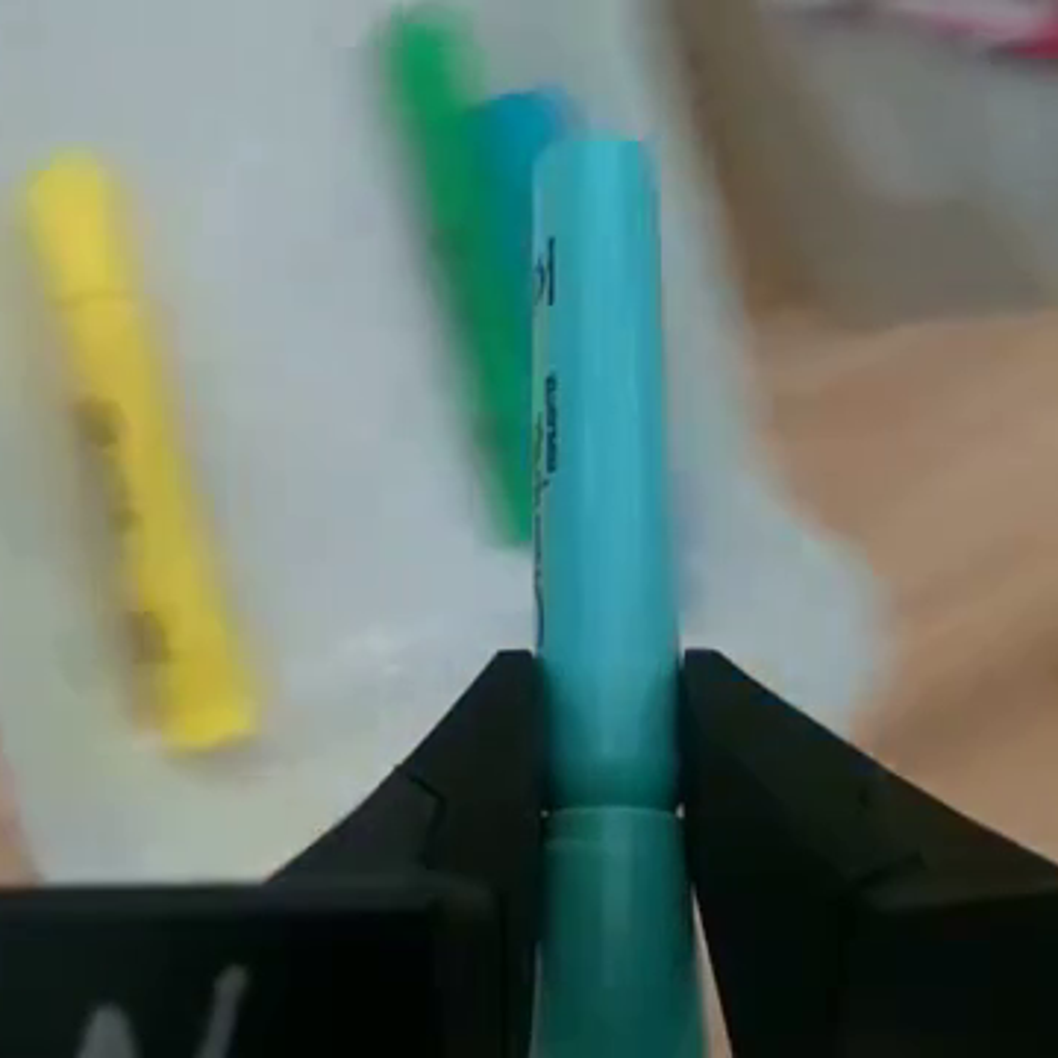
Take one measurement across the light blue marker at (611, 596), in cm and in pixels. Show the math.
Physical span ≈ 1.5 cm
Edges: (536, 596), (674, 596)
Span in pixels = 674 − 536 = 138 px
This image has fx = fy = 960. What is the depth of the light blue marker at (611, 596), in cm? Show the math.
Distance = focal length × physical span / span in pixels = 960 × 1.5 / 138 = 10.4 cm
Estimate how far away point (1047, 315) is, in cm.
27.3
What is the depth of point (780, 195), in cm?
23.2
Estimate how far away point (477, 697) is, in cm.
9.2
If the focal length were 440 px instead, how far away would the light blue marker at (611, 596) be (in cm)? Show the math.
Distance = focal length × physical span / span in pixels = 440 × 1.5 / 138 = 4.8 cm
